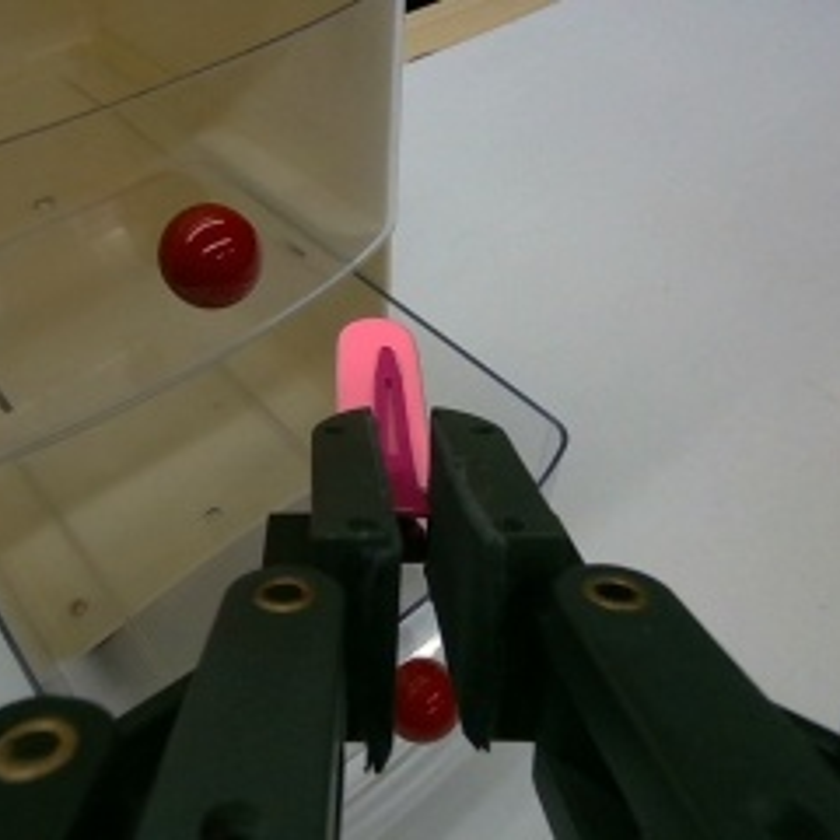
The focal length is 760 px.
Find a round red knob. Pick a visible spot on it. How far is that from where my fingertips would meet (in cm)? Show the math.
Where the fingertips would meet: at (408, 463), depth ≈ 11.2 cm
Round red knob: at (208, 243), depth ≈ 12.3 cm
Forward = object depth - fingertip depth = 12.3 - 11.2 = 1.1 cm
Right of the fingertips ≈ -3.1 cm
Down from the fingertips ≈ -3.5 cm
Total distance = √(forward² + right² + down²) = √(1.1² + (-3.1)² + (-3.5)²) = 4.8 cm
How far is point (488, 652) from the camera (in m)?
0.077
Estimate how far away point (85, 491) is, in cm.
24.8
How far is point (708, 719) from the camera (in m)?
0.054
